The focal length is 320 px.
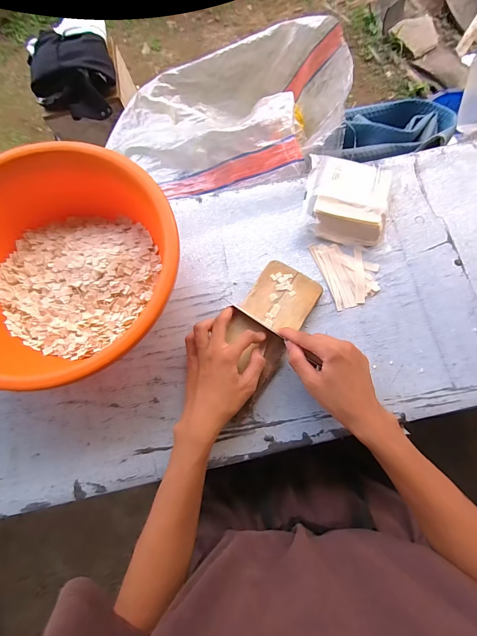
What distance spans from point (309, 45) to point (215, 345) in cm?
63.4

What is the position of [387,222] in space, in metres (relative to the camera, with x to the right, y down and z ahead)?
(0.232, -0.149, 0.500)

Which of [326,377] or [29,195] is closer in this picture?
[326,377]

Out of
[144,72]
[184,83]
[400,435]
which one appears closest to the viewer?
[400,435]

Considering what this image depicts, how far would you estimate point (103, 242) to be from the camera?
1.558 feet

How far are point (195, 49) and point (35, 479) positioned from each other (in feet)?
7.302

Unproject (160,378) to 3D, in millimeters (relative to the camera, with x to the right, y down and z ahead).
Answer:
(-110, 85, 456)

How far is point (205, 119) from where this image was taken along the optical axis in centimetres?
63.4

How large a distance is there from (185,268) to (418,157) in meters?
0.422

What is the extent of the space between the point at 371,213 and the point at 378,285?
4.19 inches

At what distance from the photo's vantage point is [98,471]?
42.5 centimetres

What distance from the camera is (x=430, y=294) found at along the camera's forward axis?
46.6cm

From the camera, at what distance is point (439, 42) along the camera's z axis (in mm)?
1581

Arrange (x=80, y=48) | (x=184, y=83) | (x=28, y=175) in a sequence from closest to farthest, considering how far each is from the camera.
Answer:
(x=28, y=175) → (x=184, y=83) → (x=80, y=48)

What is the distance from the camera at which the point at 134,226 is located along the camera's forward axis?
48.6 centimetres

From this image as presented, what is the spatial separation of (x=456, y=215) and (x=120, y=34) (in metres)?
2.328

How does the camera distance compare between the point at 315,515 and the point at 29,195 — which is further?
the point at 29,195

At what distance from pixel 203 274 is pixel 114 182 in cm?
17.4

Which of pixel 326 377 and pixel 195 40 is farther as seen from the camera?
pixel 195 40

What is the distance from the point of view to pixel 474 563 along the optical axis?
11.98 inches

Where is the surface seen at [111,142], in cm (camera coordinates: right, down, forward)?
(-28.8, -40.0, 72.9)

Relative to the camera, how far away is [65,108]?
3.464 ft

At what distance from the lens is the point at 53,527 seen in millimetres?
1033
